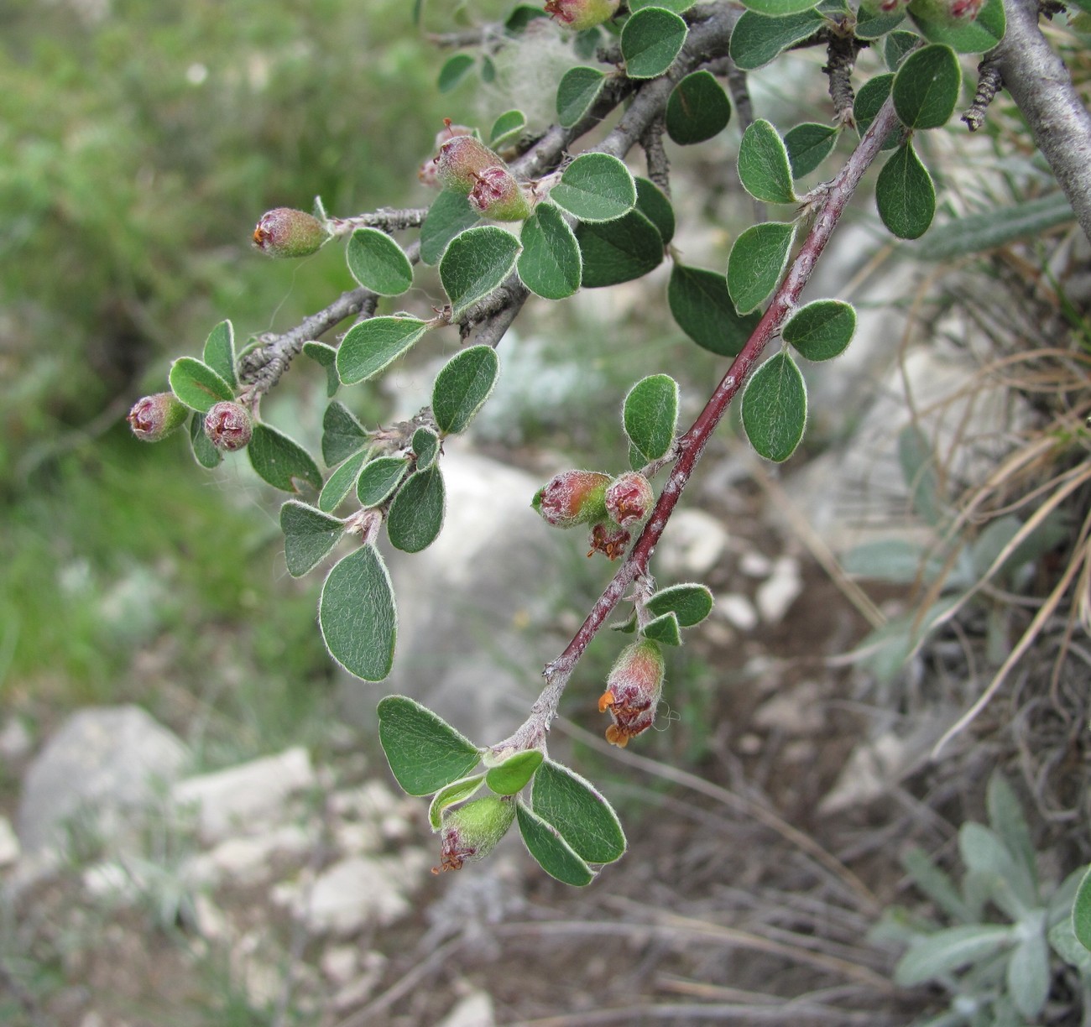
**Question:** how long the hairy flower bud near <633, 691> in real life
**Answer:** 1 cm.

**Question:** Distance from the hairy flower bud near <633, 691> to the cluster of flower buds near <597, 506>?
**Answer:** 2 cm.

